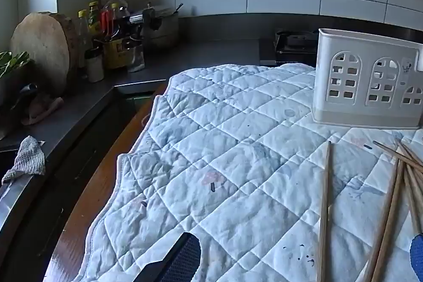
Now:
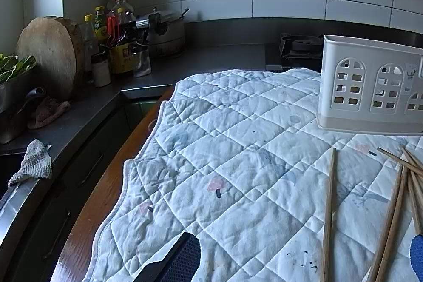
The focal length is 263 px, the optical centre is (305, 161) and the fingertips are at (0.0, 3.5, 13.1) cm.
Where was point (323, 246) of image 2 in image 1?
[320, 240]
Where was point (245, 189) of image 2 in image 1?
[240, 183]
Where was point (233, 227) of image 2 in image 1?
[228, 221]
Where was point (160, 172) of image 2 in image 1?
[154, 166]
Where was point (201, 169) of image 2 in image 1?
[195, 163]
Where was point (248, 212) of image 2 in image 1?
[243, 205]
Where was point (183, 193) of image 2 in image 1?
[177, 187]
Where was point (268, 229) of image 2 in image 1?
[263, 222]
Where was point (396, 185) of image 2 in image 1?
[392, 178]
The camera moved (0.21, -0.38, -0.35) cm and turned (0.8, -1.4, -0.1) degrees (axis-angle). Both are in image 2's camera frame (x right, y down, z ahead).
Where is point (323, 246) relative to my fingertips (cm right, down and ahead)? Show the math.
In image 1: (320, 240)
Lens distortion: small
With the camera's turn undone = (320, 240) rotated by (-0.8, 1.4, 0.1) degrees = (326, 244)
Parallax in x = 326 - 323 = 3 px, too small to triangulate
Depth ≈ 23.3 cm
Right of the camera ≈ 1.7 cm
Down from the camera ≈ 7.8 cm
Offset = (right, down, depth) - fingertips = (1.7, 7.8, 23.3) - (0.0, 3.5, 13.1) = (1.7, 4.3, 10.2) cm
Between the fingers? no
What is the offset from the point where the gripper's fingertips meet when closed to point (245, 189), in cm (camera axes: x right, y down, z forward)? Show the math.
In image 1: (240, 183)
Lens distortion: small
With the camera's turn undone = (240, 183) rotated by (-0.8, 1.4, 0.1) degrees = (247, 186)
Parallax in y = 186 - 189 = -3 px, too small to triangulate
Depth ≈ 29.6 cm
Right of the camera ≈ -6.9 cm
Down from the camera ≈ 3.2 cm
Offset = (right, down, depth) - fingertips = (-6.9, 3.2, 29.6) - (0.0, 3.5, 13.1) = (-6.9, -0.3, 16.5) cm
Between the fingers? no
